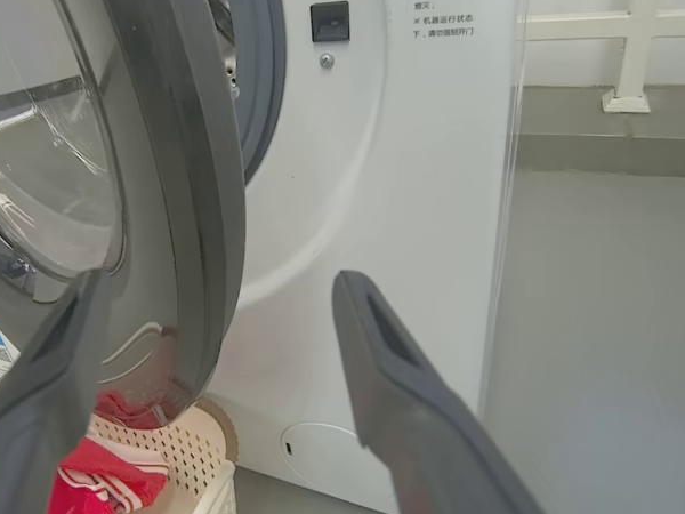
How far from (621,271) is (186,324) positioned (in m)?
0.728

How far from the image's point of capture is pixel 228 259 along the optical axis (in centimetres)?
19.7

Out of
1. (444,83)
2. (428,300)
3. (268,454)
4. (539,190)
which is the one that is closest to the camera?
(444,83)

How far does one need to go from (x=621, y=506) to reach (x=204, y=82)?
561 mm

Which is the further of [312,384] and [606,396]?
[606,396]

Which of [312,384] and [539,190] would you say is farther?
[539,190]

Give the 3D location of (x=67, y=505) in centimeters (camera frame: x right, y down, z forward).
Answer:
(-23.2, 21.6, 45.9)

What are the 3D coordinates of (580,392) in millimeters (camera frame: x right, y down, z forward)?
(238, 137, 668)

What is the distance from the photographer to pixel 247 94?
339 mm

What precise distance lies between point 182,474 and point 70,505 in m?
0.118

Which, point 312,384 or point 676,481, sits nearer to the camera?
point 312,384

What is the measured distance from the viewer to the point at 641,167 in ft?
3.110

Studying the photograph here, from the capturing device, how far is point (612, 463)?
0.609m

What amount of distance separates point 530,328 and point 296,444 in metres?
0.344

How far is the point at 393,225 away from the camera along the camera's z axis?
1.155ft

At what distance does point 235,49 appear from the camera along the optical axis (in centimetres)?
32.5

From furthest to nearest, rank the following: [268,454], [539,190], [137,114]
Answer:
1. [539,190]
2. [268,454]
3. [137,114]

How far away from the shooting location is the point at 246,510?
55.9 cm

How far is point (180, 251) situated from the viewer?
7.42 inches

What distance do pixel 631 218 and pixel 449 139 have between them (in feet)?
2.279

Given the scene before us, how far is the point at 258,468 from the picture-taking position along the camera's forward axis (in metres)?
0.567

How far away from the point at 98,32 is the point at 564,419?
60.8 cm

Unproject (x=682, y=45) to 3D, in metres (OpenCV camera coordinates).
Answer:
(0.513, -0.327, 0.956)
